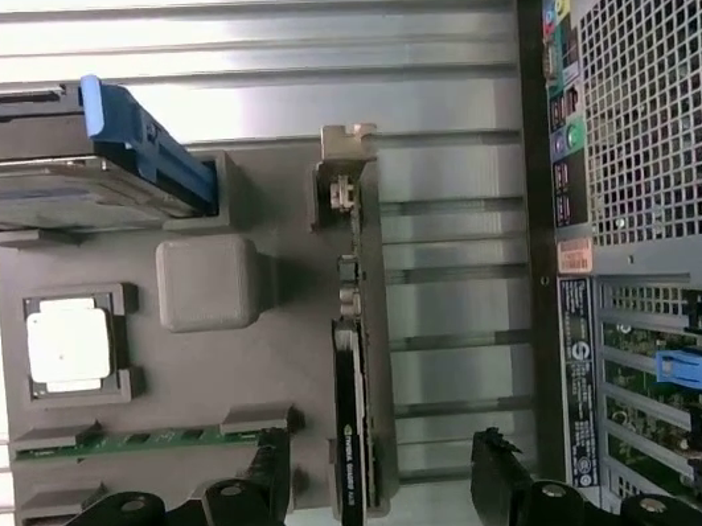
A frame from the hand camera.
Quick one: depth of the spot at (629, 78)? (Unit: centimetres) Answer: ~21.7 centimetres
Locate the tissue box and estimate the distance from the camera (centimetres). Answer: Can't see any tissue box
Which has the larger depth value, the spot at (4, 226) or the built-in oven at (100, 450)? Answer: Not in view
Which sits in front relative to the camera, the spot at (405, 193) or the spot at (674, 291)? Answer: The spot at (674, 291)
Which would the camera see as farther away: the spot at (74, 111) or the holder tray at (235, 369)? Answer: The holder tray at (235, 369)
